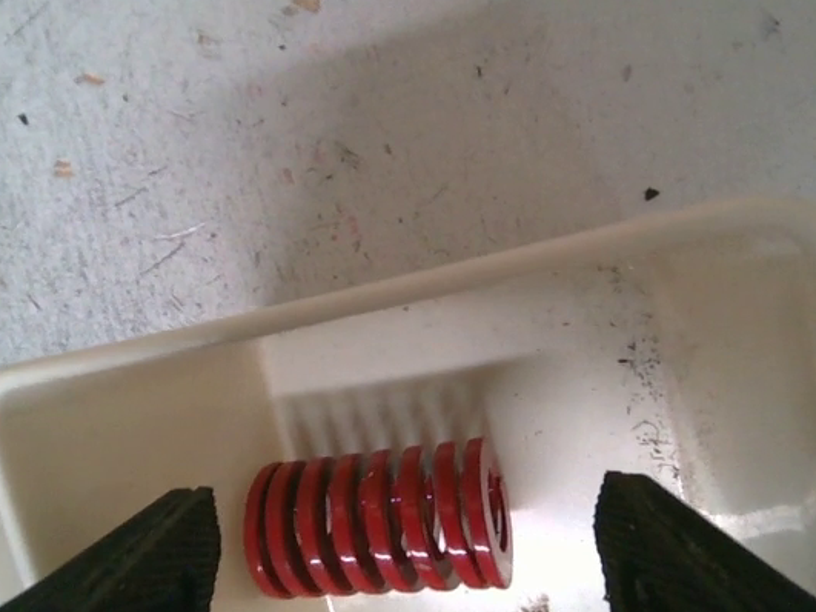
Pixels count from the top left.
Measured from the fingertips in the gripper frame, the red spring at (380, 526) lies 0 cm to the left, 2 cm down and 1 cm forward.
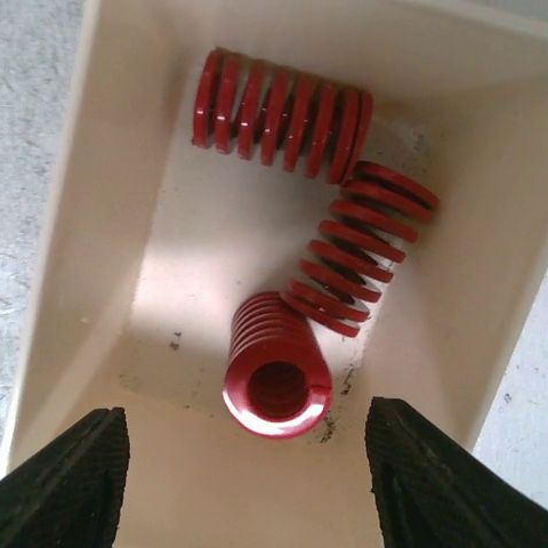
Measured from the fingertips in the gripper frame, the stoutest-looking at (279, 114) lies 1 cm to the right, 6 cm up and 7 cm forward.
